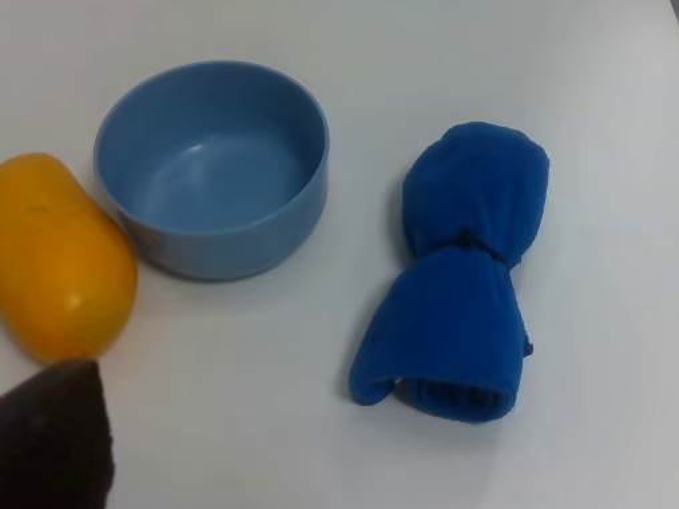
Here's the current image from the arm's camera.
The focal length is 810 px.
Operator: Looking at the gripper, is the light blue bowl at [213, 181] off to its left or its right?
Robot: Left
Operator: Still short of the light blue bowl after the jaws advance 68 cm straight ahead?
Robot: No
